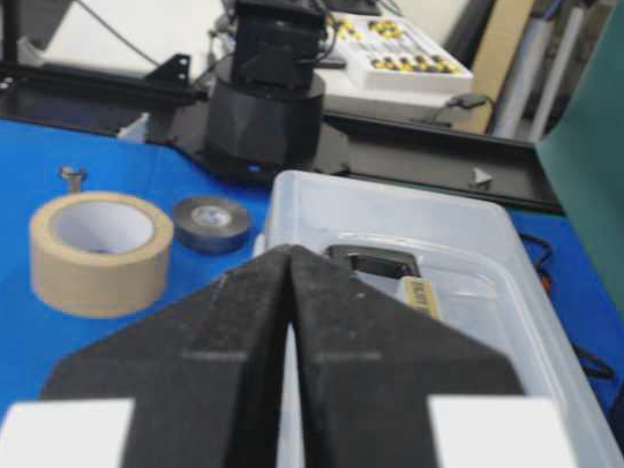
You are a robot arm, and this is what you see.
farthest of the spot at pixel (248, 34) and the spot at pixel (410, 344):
spot at pixel (248, 34)
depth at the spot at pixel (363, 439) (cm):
7.7
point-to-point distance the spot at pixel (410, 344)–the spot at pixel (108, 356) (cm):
3.7
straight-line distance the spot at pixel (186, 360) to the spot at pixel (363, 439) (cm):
2.4
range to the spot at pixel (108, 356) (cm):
8.9
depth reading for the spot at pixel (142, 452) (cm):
7.7
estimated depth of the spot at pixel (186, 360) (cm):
8.9
